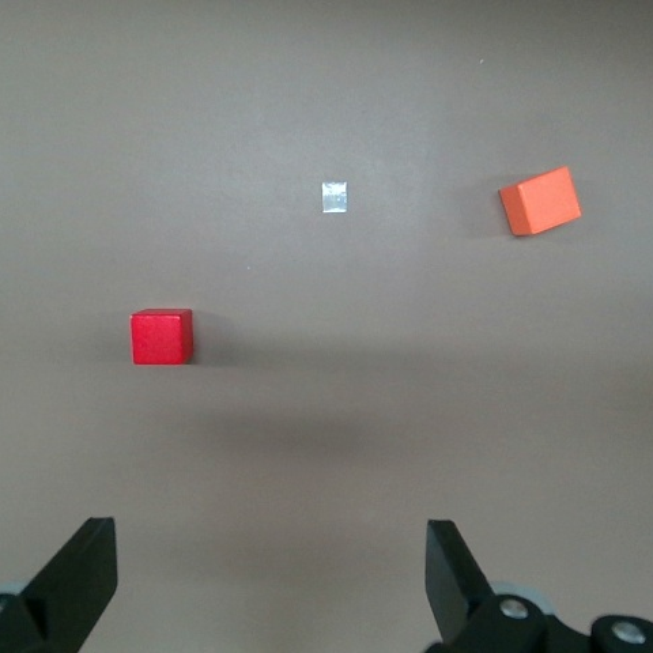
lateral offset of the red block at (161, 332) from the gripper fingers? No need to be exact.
130 mm left
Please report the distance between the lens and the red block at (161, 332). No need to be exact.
506 mm
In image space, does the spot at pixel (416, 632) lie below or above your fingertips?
below
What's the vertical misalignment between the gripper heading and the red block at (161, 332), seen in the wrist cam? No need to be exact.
32 mm up
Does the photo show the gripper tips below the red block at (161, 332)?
yes
